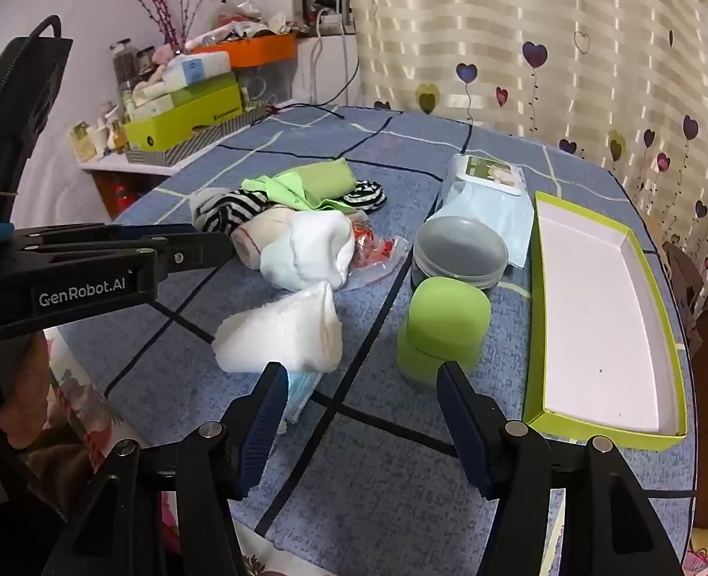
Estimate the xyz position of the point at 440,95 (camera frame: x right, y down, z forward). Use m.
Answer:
(0.189, -0.426, 0.572)

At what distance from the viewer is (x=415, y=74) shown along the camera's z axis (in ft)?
1.884

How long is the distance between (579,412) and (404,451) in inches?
5.30

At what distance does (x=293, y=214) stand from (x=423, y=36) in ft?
1.931

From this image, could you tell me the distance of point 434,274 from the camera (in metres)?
0.200

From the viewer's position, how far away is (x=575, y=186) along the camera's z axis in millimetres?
402

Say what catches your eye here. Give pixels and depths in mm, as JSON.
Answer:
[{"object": "wipes pack", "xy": [488, 196], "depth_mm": 242}, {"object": "blue mask", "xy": [301, 394], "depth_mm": 184}, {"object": "lidded dark jar", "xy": [456, 252], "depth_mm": 209}, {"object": "red-printed plastic bag", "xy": [377, 252], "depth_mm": 261}, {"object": "green soft block", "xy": [442, 332], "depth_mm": 161}, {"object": "green-rimmed white box", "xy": [603, 318], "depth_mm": 225}]

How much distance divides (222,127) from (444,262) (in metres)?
0.608

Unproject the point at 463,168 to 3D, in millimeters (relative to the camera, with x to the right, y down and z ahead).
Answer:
(107, -117, 275)

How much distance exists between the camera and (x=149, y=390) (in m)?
0.191

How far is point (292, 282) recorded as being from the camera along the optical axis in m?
0.237

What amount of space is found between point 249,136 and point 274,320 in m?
0.508

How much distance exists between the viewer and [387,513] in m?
0.141

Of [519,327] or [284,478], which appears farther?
[519,327]

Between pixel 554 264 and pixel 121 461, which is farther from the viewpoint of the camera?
pixel 554 264

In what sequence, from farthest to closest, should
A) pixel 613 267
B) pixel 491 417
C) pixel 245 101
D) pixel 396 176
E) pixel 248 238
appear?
pixel 245 101 > pixel 396 176 > pixel 613 267 > pixel 248 238 > pixel 491 417

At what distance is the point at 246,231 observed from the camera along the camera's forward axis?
25.5 cm

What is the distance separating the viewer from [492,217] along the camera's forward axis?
0.241 meters
